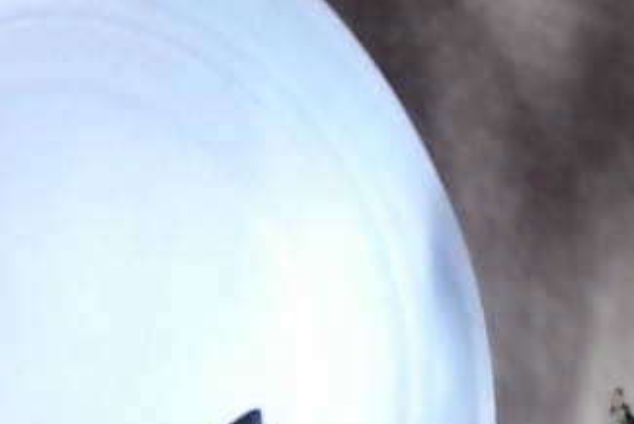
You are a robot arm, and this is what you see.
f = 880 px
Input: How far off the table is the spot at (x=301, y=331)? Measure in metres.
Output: 0.000 metres
